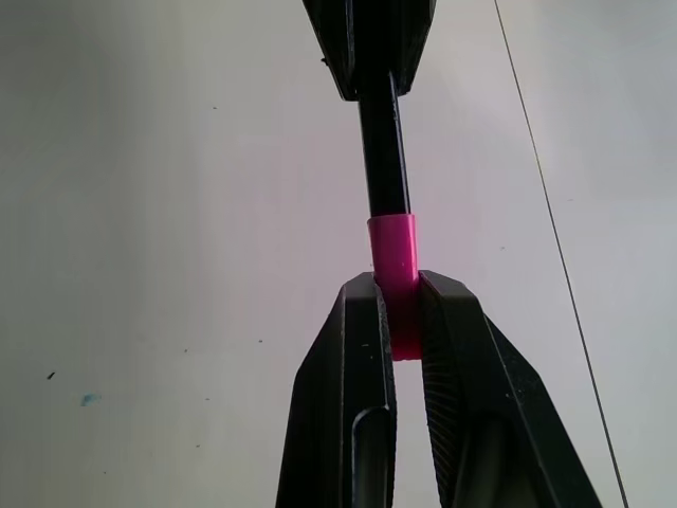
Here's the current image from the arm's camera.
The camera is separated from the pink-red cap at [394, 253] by 0.093m.
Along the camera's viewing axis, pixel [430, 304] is 0.085m out.
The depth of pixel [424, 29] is 0.096m.
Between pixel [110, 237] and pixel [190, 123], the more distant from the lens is pixel [190, 123].
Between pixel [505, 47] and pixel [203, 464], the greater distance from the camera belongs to pixel [505, 47].
